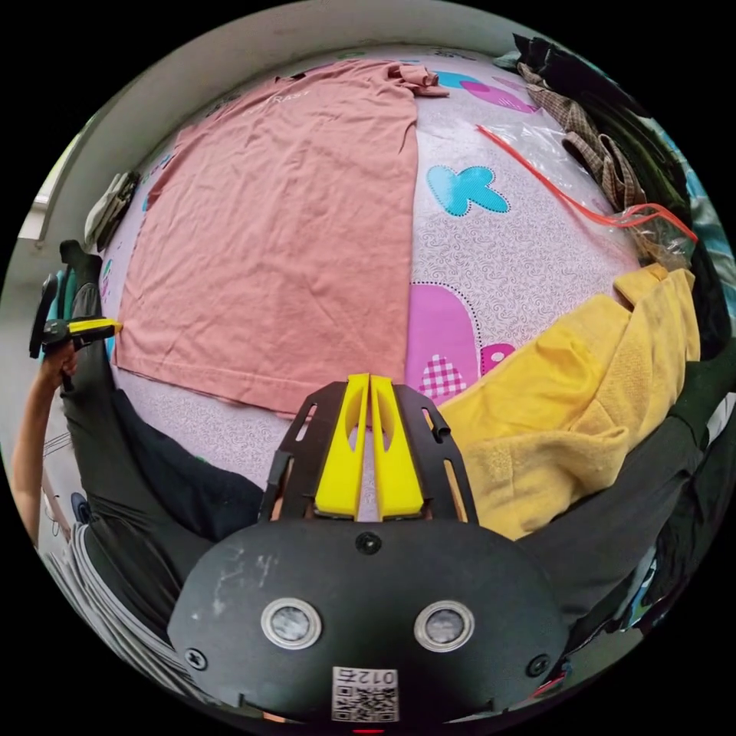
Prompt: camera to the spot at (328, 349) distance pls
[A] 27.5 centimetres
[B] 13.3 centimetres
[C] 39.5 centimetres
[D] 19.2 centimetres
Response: D

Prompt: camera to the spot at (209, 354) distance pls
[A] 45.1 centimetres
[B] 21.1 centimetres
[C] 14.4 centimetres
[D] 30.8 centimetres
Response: B

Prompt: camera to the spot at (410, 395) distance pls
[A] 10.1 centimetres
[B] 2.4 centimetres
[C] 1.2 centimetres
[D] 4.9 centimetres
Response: A

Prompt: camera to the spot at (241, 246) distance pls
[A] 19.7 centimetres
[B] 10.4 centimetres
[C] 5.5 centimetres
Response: A

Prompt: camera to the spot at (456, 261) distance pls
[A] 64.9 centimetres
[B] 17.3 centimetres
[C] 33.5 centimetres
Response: B

